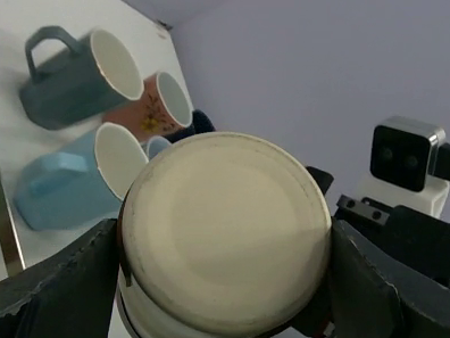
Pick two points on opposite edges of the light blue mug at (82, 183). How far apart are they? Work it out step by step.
Physical size: about 13.0 cm
Edge pixels: (20, 216), (144, 151)
Apparent size = sqrt((144 - 20)^2 + (216 - 151)^2) = 140 px
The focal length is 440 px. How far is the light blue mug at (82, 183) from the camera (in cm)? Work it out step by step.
Distance from the camera = focal length * physical size / apparent size = 440 * 13.0 / 140 = 40.9 cm
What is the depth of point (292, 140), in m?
0.906
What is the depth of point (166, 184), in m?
0.134
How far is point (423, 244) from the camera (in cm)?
25.5
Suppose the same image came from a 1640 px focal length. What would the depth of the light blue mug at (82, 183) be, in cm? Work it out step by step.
Distance from the camera = focal length * physical size / apparent size = 1640 * 13.0 / 140 = 152.3 cm
